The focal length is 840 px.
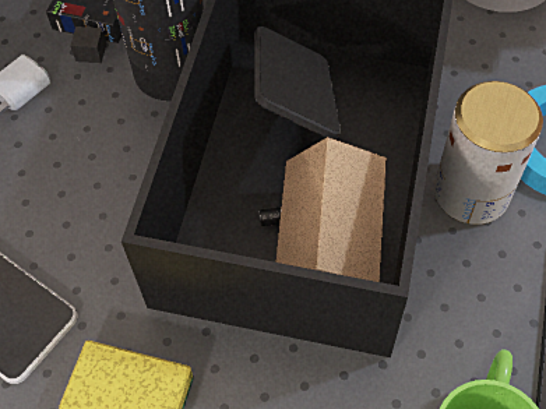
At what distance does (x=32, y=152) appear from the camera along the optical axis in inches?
30.08

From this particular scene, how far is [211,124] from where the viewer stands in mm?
764

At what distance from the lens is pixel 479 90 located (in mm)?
636

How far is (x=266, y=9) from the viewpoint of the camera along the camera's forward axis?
778 millimetres

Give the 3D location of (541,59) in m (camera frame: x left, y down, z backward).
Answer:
(-0.261, -0.141, -0.804)

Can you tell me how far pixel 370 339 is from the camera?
63.7 centimetres

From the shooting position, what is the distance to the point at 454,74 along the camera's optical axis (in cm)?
79.7

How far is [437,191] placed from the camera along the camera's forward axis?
716mm

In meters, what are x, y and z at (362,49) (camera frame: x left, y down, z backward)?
(-0.086, -0.149, -0.797)

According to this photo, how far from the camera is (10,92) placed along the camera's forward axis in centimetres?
77.1

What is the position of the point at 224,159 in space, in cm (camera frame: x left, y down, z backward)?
(4.4, -4.0, -75.2)

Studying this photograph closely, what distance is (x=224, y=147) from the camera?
0.759 m
